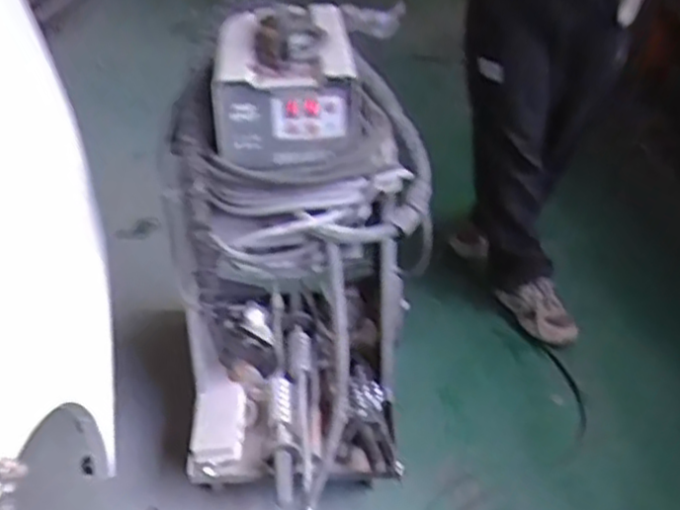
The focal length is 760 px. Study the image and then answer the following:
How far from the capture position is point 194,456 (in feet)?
4.958

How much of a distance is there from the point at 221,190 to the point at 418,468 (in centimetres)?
77.3

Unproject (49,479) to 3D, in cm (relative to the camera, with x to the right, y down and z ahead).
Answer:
(-53.0, 41.1, 138.3)

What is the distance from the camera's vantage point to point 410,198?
1.363m

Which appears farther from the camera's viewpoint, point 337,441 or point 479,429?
point 479,429

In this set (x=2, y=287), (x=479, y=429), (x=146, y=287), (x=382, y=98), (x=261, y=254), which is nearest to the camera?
(x=261, y=254)

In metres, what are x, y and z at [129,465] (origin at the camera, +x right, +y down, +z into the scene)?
(-0.417, 0.417, 1.505)

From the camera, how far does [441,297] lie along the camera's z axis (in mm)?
1887

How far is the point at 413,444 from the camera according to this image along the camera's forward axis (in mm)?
1651

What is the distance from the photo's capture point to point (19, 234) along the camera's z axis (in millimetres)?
1305

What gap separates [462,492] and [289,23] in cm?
102.5

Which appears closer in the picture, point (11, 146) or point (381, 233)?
point (381, 233)

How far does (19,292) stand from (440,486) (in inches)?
36.88

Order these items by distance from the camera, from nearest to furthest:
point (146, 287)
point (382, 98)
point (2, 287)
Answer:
1. point (2, 287)
2. point (382, 98)
3. point (146, 287)

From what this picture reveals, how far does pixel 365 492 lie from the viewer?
5.191 ft

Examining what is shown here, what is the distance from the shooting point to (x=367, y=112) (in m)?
1.424

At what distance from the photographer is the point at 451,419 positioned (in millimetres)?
1712

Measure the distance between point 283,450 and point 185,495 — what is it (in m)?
0.224

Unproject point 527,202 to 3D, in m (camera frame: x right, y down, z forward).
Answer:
(0.453, -0.128, 1.844)

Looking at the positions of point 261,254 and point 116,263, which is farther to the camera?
point 116,263

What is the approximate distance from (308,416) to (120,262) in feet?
2.822

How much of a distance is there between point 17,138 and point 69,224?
0.223 meters

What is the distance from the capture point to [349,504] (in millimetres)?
1563
